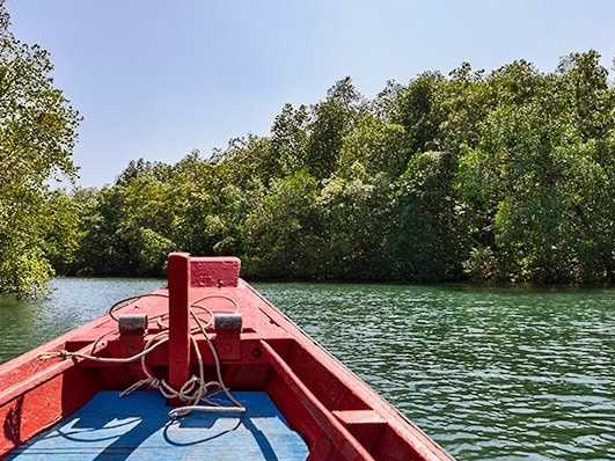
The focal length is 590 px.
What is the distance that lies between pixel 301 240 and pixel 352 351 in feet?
107

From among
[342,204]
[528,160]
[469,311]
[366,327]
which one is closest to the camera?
[366,327]

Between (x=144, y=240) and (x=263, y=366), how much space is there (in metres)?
54.5

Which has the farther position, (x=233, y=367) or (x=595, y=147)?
(x=595, y=147)

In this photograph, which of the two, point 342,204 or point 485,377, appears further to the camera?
point 342,204

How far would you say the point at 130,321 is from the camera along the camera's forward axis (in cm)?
391

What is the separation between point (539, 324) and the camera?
51.5ft

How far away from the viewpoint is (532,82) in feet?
129

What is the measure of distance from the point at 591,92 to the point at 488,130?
9410 millimetres

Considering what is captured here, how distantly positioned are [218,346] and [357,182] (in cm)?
3861

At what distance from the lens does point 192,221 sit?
53858 mm

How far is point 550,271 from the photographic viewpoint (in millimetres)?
33522

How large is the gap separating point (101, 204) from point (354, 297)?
4686 centimetres

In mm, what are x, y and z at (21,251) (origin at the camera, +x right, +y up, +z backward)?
(-11109, -836, -22823)

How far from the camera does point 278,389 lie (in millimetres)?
3932

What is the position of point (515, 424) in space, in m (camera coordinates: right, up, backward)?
(2.45, -2.28, -6.87)

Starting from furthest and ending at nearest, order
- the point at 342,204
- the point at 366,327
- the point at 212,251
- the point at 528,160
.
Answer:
the point at 212,251 > the point at 342,204 > the point at 528,160 > the point at 366,327

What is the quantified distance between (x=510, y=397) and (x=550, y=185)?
1052 inches

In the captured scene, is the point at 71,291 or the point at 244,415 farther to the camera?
the point at 71,291

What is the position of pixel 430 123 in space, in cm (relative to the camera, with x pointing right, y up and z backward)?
(869, 757, -4195)

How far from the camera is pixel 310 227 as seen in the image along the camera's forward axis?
4493cm

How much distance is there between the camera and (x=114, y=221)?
63.8 metres

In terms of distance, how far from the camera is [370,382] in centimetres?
904
